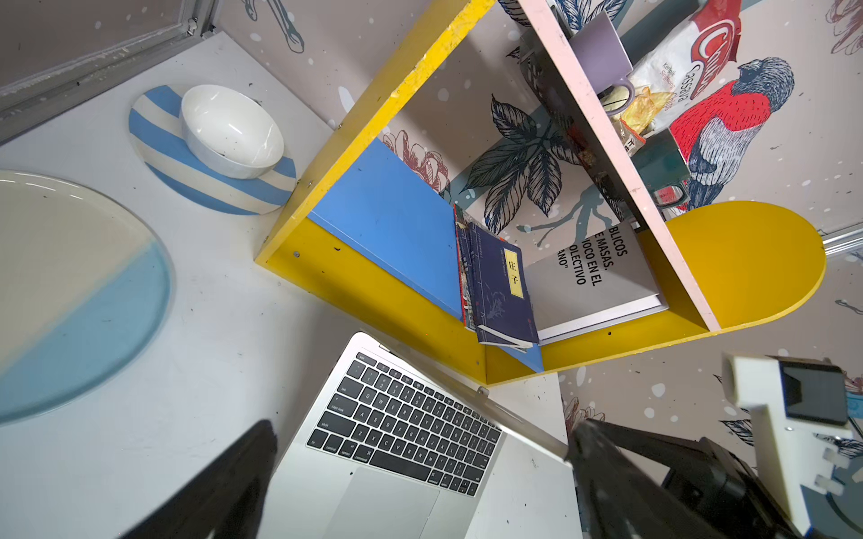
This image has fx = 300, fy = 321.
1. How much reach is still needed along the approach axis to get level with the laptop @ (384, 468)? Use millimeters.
About 150 millimeters
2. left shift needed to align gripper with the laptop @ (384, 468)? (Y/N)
Y
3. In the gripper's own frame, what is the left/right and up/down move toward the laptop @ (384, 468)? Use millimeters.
47 millimeters left; 268 millimeters down
